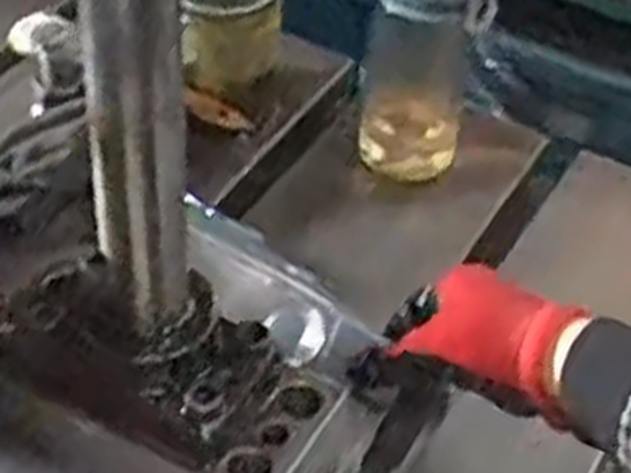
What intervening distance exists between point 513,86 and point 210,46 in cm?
107.5

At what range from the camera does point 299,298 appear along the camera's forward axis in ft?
2.247

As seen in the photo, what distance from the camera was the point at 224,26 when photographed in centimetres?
82.3

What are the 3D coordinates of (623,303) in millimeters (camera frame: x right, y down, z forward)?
(285, 63, 1136)

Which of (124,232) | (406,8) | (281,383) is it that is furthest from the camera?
(406,8)

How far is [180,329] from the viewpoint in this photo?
0.466 m

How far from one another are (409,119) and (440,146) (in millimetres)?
29

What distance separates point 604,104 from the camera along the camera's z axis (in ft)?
6.354

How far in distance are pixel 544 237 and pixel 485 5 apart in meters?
0.354

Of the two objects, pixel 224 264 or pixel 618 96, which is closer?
pixel 224 264

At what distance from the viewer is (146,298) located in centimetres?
44.9

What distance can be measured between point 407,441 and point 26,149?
0.314 metres

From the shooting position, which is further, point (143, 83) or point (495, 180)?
point (495, 180)

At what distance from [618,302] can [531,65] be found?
738 mm

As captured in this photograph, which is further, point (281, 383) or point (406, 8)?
point (406, 8)

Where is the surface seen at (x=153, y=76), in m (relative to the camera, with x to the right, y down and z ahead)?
(-0.052, -0.051, 0.391)

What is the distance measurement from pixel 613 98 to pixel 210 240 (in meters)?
1.359

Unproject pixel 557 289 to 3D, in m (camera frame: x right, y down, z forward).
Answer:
(0.229, 0.050, 1.164)

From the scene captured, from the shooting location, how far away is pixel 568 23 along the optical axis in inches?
67.72

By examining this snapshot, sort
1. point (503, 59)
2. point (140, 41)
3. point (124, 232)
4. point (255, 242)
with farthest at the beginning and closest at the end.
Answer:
point (503, 59), point (255, 242), point (124, 232), point (140, 41)

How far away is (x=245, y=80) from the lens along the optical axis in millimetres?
856

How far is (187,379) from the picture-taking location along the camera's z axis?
0.457 metres

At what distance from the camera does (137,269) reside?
1.446ft
